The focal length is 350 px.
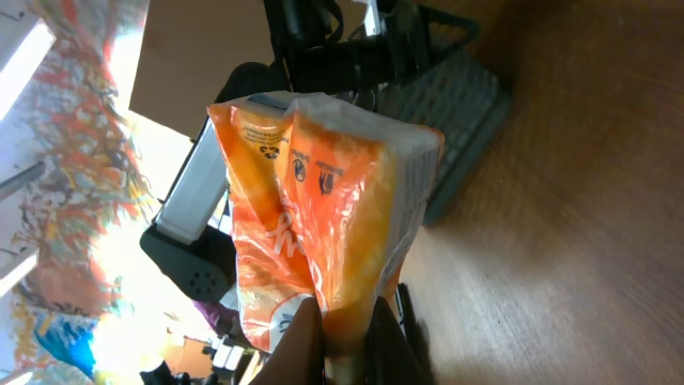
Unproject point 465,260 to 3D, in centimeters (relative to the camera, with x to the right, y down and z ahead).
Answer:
(21.7, 11.8, 59.3)

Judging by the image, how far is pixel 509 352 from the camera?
1.448 ft

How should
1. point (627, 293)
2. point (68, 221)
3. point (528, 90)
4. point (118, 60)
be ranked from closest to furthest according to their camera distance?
point (627, 293)
point (528, 90)
point (118, 60)
point (68, 221)

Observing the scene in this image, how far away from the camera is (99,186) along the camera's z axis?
2758 millimetres

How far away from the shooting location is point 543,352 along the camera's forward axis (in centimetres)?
39.8

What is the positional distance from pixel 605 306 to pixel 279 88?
0.412 metres

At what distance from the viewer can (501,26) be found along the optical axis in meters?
0.789

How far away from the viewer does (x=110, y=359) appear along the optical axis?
3359 mm

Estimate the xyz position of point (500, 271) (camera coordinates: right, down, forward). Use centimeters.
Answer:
(23.8, 11.7, 50.8)

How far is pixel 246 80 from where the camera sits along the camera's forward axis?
37.5cm

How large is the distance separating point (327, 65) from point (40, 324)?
4.087 m

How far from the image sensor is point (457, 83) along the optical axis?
1.978 ft

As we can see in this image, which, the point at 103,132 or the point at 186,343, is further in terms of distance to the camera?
the point at 186,343

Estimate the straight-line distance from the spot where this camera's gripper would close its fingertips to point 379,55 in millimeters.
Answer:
354

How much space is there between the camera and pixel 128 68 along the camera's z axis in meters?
2.418

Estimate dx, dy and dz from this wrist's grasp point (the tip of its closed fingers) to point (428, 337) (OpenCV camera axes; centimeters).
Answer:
(15.6, 22.1, 51.1)

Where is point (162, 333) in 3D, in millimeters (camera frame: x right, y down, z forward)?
(-1729, 1394, 3382)

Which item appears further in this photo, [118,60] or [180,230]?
[118,60]

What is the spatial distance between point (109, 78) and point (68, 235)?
143.6cm

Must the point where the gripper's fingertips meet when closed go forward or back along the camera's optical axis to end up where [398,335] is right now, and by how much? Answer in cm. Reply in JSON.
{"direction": "back", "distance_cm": 2.5}

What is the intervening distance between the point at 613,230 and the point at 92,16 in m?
2.929

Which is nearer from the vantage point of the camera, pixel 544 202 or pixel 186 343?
pixel 544 202

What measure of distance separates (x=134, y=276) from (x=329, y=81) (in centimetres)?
342.2

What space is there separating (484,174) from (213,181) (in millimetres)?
473

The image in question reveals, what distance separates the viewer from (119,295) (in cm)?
319.1

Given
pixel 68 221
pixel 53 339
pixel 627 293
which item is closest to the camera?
pixel 627 293

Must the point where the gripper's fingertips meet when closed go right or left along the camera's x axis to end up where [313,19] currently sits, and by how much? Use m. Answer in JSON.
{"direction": "left", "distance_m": 0.027}
